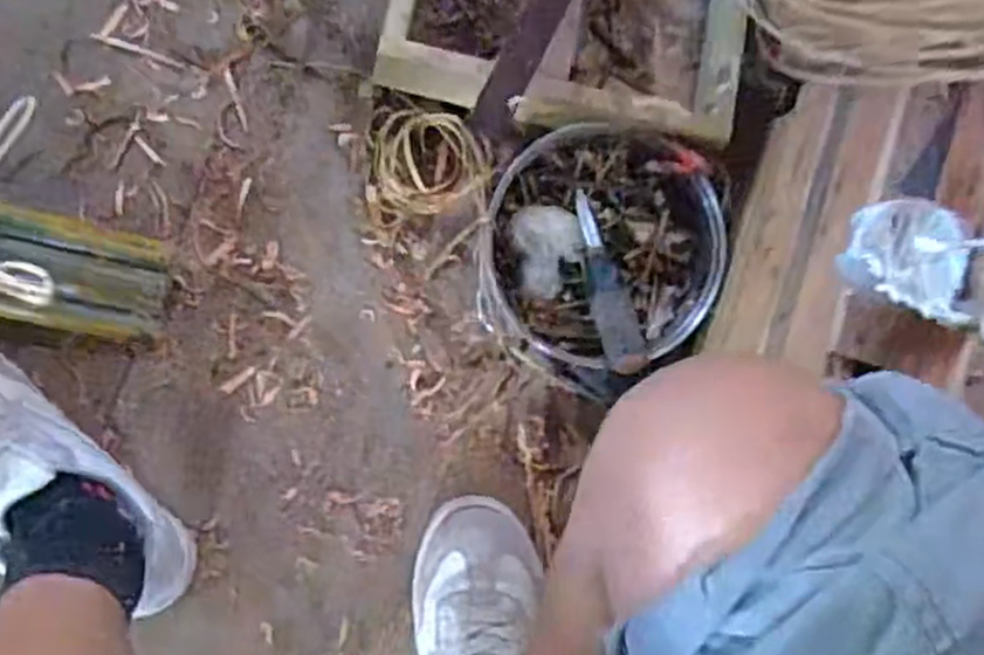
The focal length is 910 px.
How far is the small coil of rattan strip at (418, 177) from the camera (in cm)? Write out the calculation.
Opposite edges: (369, 166), (491, 166)
Actual size ≈ 9.1 cm
Size in pixels = 491 - 369 = 122 px
Distance = focal length * actual size / size in pixels = 910 * 9.1 / 122 = 67.9 cm
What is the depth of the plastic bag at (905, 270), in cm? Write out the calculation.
Opposite edges: (835, 259), (971, 259)
Actual size ≈ 6.5 cm
Size in pixels = 971 - 835 = 136 px
Distance = focal length * actual size / size in pixels = 910 * 6.5 / 136 = 43.5 cm
